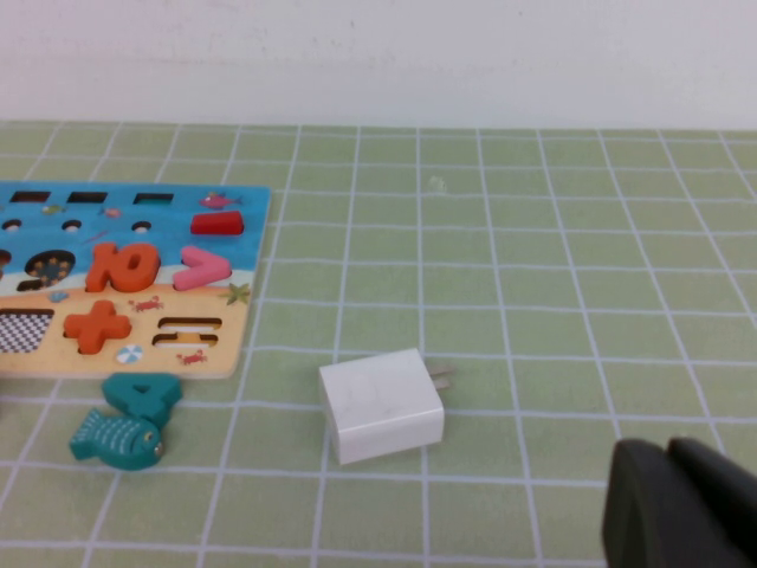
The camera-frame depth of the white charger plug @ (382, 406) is 34.1 cm.
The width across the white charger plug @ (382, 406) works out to 5.4 cm.
